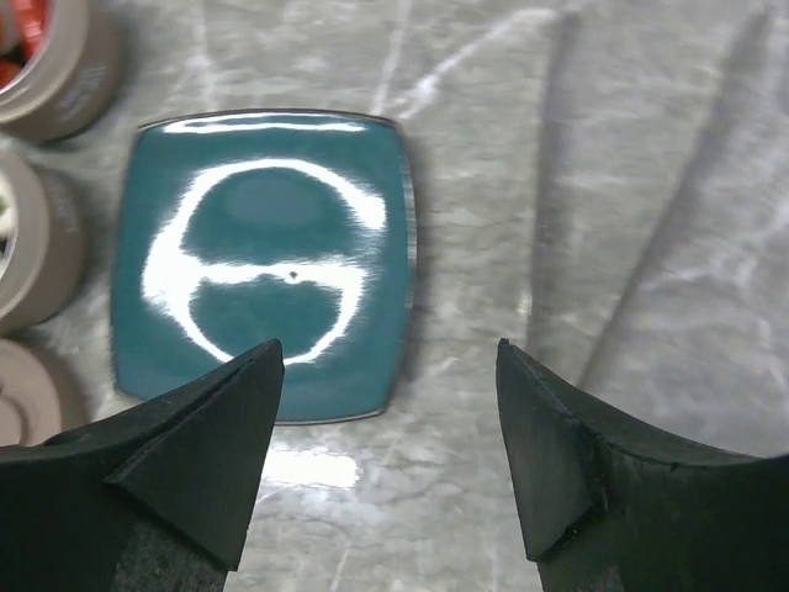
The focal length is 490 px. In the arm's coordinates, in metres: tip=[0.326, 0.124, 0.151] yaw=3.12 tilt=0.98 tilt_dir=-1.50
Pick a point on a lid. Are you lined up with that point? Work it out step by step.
Lid: at (40, 407)
Where the gripper would land if lowered straight down: (428, 347)
Gap right in the image ≈ -0.242 m
Gap up in the image ≈ -0.039 m
Image right, in the arm's axes = (cos(yaw), sin(yaw)) = (cos(3.12), sin(3.12)) = (-1.000, 0.022)
Image up, in the arm's axes = (-sin(yaw), cos(yaw)) = (-0.022, -1.000)
Move = gap right * image right + gap up * image up = -0.242 * (-1.000, 0.022) + (-0.039) * (-0.022, -1.000) = (0.243, 0.034) m
Target = tip + move = (0.326, 0.124) + (0.243, 0.034) = (0.569, 0.158) m
Length of the move = sqrt(0.243^2 + 0.034^2) = 0.245 m
Lined up (within 0.02 m)? 0.245 >= 0.02, so no
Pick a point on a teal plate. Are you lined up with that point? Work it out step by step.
Teal plate: at (266, 221)
Where the gripper would land if lowered straight down: (428, 347)
Gap right in the image ≈ -0.096 m
Gap up in the image ≈ 0.075 m
Image right, in the arm's axes = (cos(yaw), sin(yaw)) = (cos(3.12), sin(3.12)) = (-1.000, 0.022)
Image up, in the arm's axes = (-sin(yaw), cos(yaw)) = (-0.022, -1.000)
Move = gap right * image right + gap up * image up = -0.096 * (-1.000, 0.022) + 0.075 * (-0.022, -1.000) = (0.094, -0.077) m
Target = tip + move = (0.326, 0.124) + (0.094, -0.077) = (0.420, 0.047) m
Length of the move = sqrt(0.094^2 + (-0.077)^2) = 0.122 m
Lined up (within 0.02 m)? 0.122 >= 0.02, so no
